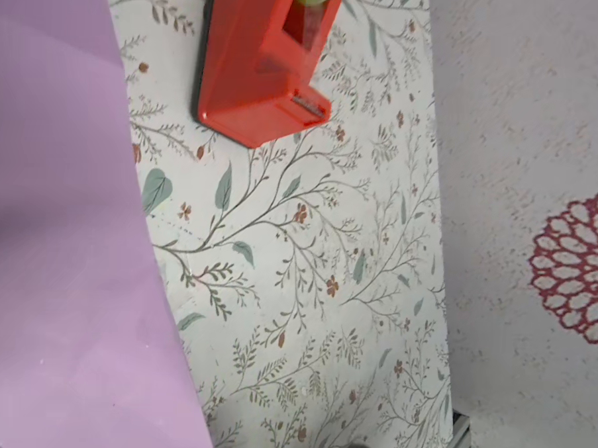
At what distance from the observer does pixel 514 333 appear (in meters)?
0.69

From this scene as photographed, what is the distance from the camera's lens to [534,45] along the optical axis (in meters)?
0.61

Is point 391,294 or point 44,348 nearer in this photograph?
point 44,348

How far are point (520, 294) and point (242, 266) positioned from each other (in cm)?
47.8

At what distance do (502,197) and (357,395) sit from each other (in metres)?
0.33

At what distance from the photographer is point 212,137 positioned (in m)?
0.29

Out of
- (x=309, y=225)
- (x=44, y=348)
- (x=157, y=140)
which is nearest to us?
(x=44, y=348)

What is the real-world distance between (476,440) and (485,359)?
0.414ft

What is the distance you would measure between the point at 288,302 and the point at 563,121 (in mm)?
427

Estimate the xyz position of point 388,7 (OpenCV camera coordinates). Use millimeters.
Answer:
(87, -216, 510)

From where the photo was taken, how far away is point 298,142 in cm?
37.9

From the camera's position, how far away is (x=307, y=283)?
1.290ft

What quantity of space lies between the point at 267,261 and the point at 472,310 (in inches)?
17.82

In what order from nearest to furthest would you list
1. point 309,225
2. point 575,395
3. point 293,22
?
1. point 293,22
2. point 309,225
3. point 575,395

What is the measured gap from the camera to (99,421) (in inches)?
5.05

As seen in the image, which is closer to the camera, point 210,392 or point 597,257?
point 210,392

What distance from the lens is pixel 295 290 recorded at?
0.38 m

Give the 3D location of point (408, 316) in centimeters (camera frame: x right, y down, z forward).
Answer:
(11.5, 9.9, 56.0)

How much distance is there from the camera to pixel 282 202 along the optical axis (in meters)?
0.36

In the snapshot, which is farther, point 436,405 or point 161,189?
point 436,405

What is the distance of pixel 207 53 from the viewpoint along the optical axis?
0.902ft

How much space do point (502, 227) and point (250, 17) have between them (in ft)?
1.66

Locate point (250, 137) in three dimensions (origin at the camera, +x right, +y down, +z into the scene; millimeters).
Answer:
(-34, -54, 297)
